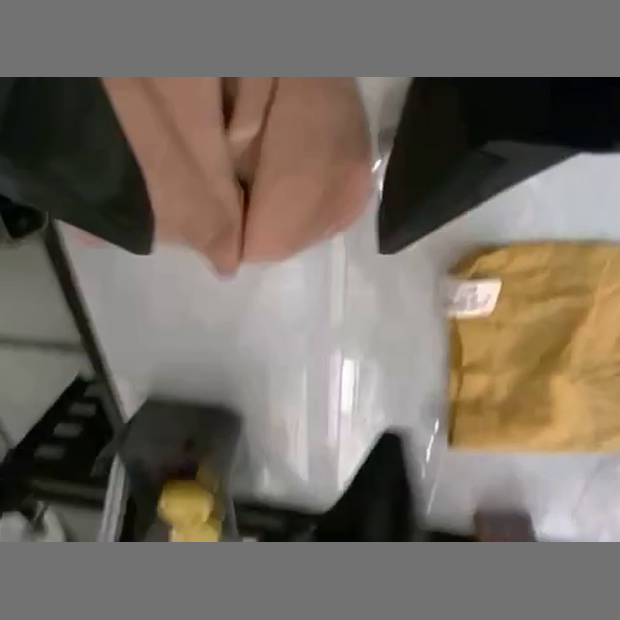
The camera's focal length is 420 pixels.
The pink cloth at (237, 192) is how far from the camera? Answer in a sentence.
From where the picture was taken, the pink cloth at (237, 192) is about 29.1 cm away.
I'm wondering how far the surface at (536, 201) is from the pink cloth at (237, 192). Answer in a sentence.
The vector from the pink cloth at (237, 192) to the surface at (536, 201) has a length of 21.2 cm.
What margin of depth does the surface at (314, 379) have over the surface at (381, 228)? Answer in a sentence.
Along the depth axis, the surface at (314, 379) lies beyond the surface at (381, 228) by 32.6 cm.
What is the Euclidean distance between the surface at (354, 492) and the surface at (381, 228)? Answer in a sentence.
Measured in 3D, the distance from the surface at (354, 492) to the surface at (381, 228) is 16.7 cm.
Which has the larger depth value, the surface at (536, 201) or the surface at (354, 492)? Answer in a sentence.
Comparing how far the surface at (536, 201) and the surface at (354, 492) are from the camera, the farther is the surface at (536, 201).
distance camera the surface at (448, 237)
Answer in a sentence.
The camera is separated from the surface at (448, 237) by 32.2 cm.
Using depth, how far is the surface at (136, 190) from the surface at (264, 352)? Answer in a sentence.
A straight line from the surface at (136, 190) to the surface at (264, 352) would be 32.9 cm long.
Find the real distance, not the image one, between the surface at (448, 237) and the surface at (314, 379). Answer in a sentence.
Measured point to point, the surface at (448, 237) and the surface at (314, 379) are 19.3 cm apart.
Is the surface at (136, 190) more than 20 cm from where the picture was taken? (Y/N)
N
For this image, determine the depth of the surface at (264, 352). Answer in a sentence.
From the viewpoint of this photo, the surface at (264, 352) is 41.5 cm away.
